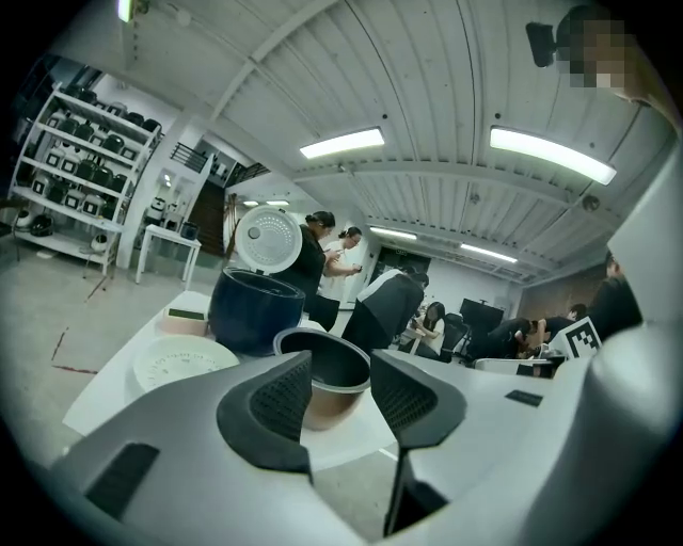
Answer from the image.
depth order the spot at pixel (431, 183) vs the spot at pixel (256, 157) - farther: The spot at pixel (256, 157)
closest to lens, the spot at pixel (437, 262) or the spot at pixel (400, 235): The spot at pixel (400, 235)
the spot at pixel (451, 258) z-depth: 413 cm
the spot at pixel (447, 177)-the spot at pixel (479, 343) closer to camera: The spot at pixel (447, 177)
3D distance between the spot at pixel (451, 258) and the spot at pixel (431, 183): 282 cm
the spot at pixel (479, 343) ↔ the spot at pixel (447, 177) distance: 419 cm
